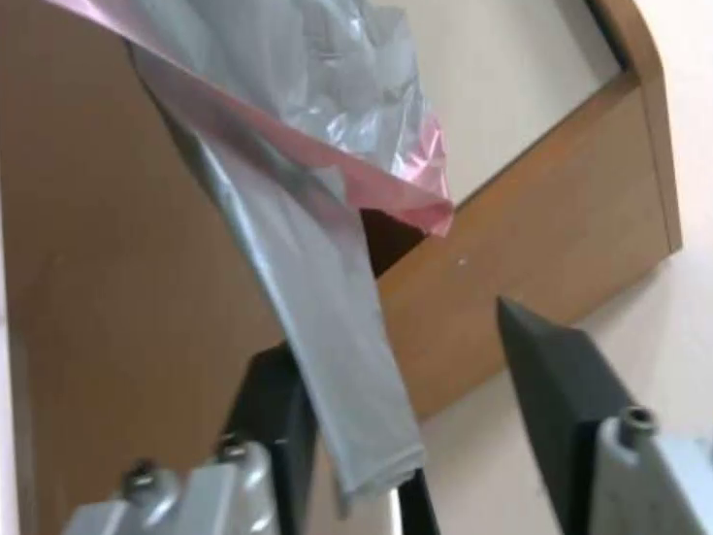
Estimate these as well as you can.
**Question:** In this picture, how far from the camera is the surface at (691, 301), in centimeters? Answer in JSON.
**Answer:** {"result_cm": 50.2}

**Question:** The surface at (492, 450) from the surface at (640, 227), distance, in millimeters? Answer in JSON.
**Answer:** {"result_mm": 295}

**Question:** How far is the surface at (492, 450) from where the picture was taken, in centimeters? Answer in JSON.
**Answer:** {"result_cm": 61.3}

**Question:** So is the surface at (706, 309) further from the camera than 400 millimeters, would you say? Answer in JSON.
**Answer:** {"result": true}

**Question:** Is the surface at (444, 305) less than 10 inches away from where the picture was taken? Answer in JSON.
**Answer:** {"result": false}

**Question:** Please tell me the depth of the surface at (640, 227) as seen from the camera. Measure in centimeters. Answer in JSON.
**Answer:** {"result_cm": 42.2}

